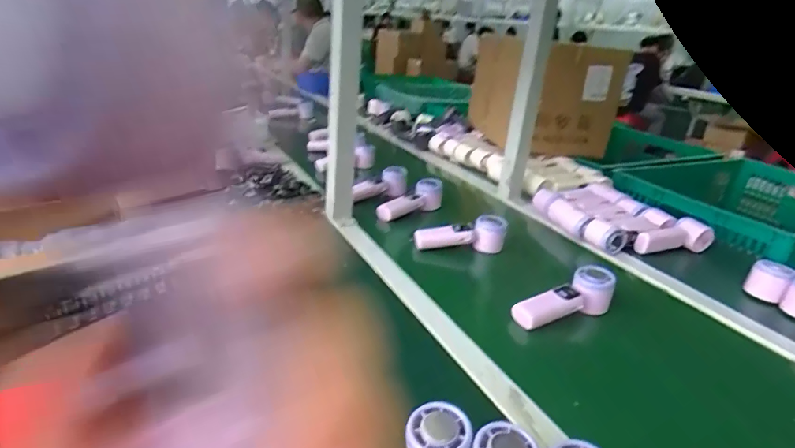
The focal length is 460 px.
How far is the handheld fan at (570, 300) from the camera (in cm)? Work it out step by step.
Edges: (510, 308), (615, 285)
Actual size ≈ 15.5 cm
Apparent size = √((615 - 510)² + (308 - 285)²) = 107 px
Depth = focal length · actual size / apparent size = 460 · 15.5 / 107 = 66.6 cm
